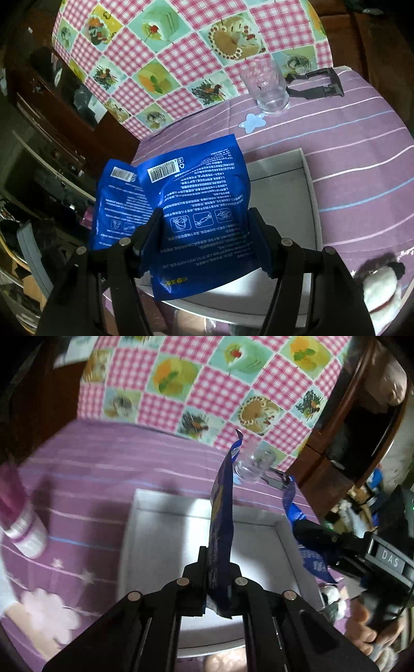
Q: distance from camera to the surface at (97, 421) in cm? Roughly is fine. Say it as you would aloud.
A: thirty-four centimetres
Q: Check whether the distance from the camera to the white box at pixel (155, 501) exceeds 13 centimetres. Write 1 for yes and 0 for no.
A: 1
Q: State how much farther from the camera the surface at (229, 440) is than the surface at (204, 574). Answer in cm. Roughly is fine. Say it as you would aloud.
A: thirty-six centimetres
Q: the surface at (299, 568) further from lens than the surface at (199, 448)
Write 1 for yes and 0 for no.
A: 0
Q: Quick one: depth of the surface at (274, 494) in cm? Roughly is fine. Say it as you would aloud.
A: forty-one centimetres
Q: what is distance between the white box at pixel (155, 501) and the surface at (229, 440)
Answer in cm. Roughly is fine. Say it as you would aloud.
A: thirty-four centimetres
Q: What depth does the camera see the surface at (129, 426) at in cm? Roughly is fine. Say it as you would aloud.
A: thirty-eight centimetres
